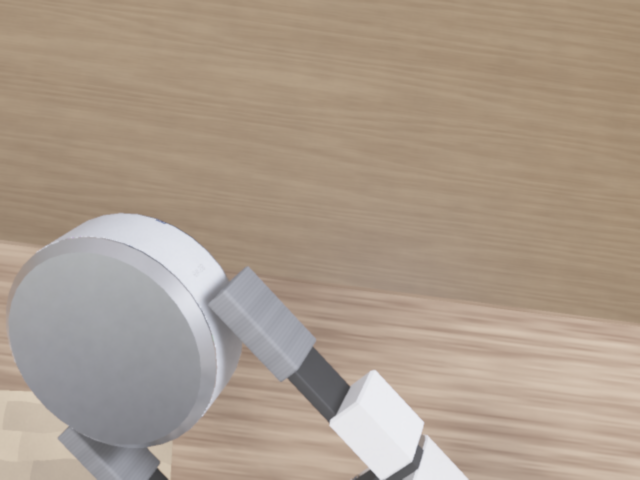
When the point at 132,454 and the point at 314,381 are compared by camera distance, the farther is the point at 132,454.
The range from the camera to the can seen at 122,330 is 31 centimeters.
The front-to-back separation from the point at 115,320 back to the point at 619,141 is 112 centimeters.
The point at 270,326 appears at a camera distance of 30 centimeters.
